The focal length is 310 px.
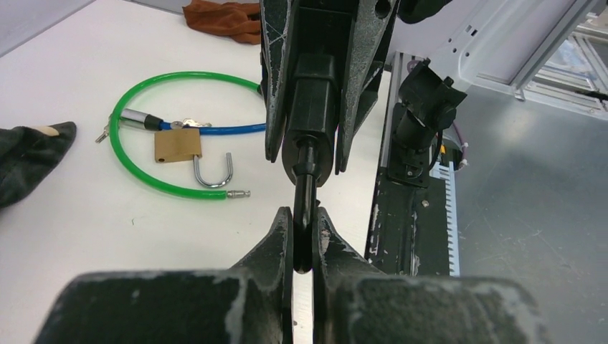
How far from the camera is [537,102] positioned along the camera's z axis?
711 millimetres

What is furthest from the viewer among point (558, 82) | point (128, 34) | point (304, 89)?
point (558, 82)

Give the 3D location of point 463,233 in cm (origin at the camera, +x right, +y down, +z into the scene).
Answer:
(23.2, 9.1, 46.3)

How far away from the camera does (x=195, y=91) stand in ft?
1.869

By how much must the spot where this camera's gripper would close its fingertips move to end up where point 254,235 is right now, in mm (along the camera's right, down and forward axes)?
(-71, 65, 267)

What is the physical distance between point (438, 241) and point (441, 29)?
506 mm

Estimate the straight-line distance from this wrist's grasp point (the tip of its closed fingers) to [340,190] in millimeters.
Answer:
335

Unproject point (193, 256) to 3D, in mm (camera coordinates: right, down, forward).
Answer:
(-146, 104, 388)

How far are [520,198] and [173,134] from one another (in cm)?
58.0

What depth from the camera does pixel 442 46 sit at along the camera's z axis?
17.00 inches

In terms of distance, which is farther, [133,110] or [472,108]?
[472,108]

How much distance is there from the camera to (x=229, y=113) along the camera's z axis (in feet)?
1.796

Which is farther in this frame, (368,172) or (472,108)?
(472,108)

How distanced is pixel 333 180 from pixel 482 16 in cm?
29.7

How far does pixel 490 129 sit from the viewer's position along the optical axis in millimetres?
625

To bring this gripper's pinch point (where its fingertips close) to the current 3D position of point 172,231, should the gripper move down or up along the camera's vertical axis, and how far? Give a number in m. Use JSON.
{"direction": "down", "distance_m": 0.058}

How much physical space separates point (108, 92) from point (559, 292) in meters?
0.773

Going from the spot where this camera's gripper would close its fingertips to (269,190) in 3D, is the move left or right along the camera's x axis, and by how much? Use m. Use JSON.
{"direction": "left", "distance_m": 0.056}

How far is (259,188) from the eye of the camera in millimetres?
462

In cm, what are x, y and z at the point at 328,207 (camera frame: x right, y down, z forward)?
(2.8, 5.1, 46.1)

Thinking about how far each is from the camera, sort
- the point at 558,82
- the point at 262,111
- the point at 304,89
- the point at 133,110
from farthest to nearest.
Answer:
1. the point at 558,82
2. the point at 262,111
3. the point at 133,110
4. the point at 304,89

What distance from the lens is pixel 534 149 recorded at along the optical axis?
607mm

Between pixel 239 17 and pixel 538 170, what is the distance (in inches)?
26.90

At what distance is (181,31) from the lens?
2.235ft

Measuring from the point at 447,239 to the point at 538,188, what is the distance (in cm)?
23.4

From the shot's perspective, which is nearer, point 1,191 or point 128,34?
point 1,191

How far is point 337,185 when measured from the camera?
48.8cm
